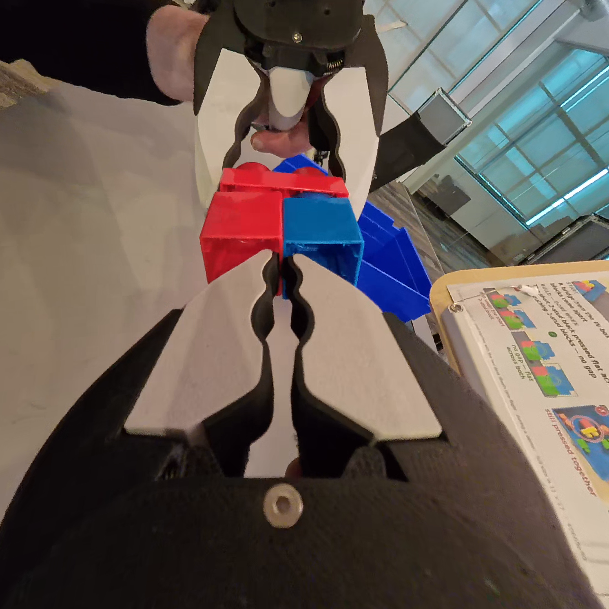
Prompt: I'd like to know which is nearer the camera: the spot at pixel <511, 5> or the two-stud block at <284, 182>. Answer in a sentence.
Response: For the spot at pixel <511, 5> versus the two-stud block at <284, 182>, closer to the camera is the two-stud block at <284, 182>.

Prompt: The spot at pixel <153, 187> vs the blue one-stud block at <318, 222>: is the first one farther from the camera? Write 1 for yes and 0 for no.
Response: 1

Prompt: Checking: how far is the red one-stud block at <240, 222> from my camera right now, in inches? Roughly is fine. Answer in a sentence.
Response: The range from the camera to the red one-stud block at <240, 222> is 5 inches.

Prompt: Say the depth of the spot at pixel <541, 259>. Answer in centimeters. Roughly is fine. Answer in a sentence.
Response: Relative to the camera, the spot at pixel <541, 259> sits at a depth of 128 centimeters.

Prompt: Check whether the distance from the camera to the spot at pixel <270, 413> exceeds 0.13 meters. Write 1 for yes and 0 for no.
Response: 0

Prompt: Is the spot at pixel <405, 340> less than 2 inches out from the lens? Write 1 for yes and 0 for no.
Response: 0

